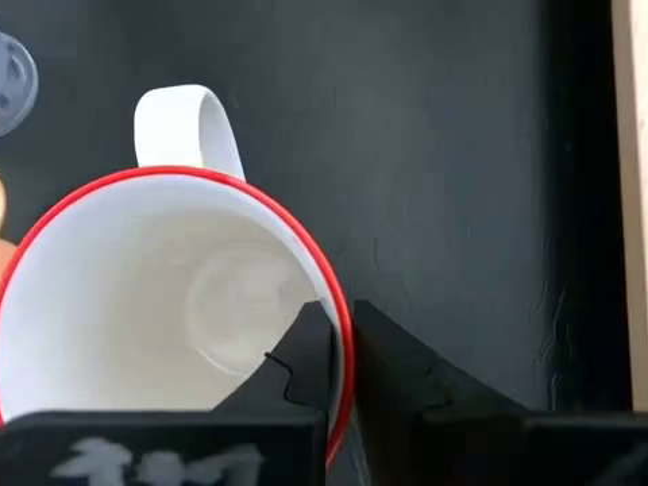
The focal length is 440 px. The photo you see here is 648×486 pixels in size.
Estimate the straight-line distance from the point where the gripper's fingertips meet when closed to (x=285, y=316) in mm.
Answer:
38

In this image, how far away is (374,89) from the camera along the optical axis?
23.8cm

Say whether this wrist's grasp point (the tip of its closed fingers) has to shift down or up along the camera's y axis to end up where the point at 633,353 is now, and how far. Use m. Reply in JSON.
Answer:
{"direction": "down", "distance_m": 0.022}

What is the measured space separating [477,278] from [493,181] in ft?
0.165

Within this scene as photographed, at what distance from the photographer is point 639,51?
0.184 metres

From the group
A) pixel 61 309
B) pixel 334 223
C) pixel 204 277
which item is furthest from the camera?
pixel 334 223

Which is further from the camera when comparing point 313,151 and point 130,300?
point 313,151

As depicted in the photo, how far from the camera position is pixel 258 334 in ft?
0.473

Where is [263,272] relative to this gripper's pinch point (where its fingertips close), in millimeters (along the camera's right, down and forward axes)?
(-23, -10, 37)

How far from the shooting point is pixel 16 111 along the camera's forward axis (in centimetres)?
23.9

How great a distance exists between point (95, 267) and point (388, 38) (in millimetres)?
198

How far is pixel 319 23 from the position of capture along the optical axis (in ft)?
0.802

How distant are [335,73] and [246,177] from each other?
7.5cm

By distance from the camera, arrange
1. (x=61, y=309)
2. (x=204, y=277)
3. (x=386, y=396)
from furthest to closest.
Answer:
(x=204, y=277) → (x=61, y=309) → (x=386, y=396)

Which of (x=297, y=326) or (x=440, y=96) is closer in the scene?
(x=297, y=326)

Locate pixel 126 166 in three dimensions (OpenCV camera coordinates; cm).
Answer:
(-11.0, -4.2, 23.7)

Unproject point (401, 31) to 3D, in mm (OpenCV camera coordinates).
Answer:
(42, -115, 242)

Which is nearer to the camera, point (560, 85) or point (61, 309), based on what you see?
point (61, 309)

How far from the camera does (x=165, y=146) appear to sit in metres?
0.121

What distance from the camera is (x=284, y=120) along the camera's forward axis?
0.778 ft

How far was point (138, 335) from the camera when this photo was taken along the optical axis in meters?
0.128

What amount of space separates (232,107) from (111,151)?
72 mm

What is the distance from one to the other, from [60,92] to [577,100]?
28.3cm

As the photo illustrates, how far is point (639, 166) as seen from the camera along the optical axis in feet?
0.585

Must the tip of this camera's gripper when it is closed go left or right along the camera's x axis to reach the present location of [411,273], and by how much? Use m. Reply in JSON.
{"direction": "right", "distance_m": 0.039}

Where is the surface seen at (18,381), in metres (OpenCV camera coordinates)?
(-0.073, 0.033, 0.099)

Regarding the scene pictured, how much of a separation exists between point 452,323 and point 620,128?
10.8 centimetres
